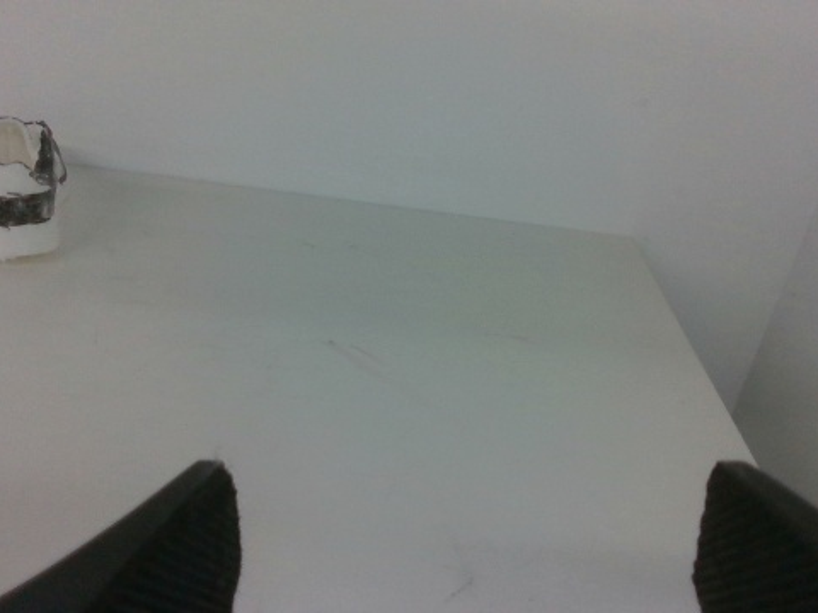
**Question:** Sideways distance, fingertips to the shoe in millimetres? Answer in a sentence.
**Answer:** The off-center distance of the shoe from the gripper centerline is 255mm to the left.

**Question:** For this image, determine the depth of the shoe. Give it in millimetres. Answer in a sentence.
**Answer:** From the look of it, the shoe is 458mm from the camera.

